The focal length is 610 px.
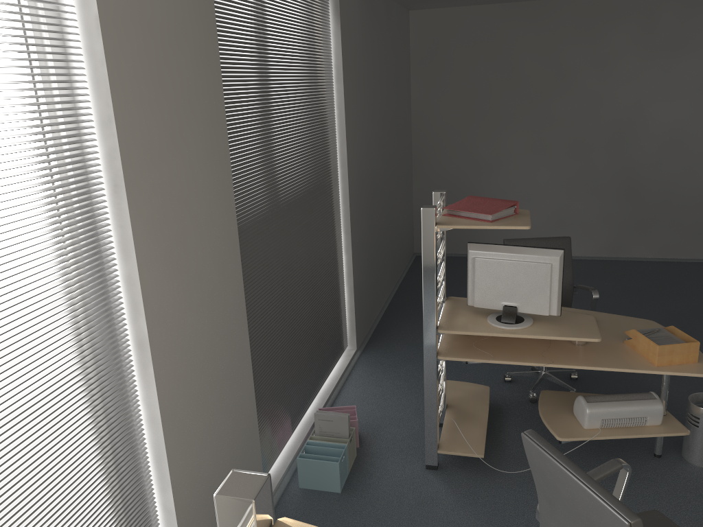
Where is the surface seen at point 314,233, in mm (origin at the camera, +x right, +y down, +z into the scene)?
(-257, -205, 4175)

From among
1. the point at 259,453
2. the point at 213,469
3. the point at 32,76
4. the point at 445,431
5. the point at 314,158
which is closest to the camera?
the point at 32,76

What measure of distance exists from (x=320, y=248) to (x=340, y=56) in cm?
143

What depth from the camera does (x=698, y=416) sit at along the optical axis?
3.42 m

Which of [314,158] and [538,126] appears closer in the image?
[314,158]

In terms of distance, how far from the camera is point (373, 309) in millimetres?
5703

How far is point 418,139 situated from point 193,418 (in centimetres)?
571

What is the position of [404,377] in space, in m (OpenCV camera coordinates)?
(0.41, 0.88, 4.71)

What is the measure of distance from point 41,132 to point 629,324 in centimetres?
327

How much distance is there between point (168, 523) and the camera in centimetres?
241

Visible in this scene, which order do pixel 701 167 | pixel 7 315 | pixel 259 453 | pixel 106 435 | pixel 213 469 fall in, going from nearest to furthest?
pixel 7 315, pixel 106 435, pixel 213 469, pixel 259 453, pixel 701 167

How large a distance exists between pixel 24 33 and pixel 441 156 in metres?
6.14

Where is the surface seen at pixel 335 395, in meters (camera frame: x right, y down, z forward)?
(-0.12, 0.97, 4.45)

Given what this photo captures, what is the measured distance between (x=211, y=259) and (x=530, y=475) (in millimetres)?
2215

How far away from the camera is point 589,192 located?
7241mm

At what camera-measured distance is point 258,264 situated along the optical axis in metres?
3.26

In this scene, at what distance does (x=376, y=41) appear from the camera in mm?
5548

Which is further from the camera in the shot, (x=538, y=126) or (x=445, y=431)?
(x=538, y=126)

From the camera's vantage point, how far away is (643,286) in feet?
21.1

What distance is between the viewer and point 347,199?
188 inches

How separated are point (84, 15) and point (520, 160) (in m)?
6.18

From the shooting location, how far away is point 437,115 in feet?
24.4

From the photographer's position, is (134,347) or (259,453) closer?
(134,347)
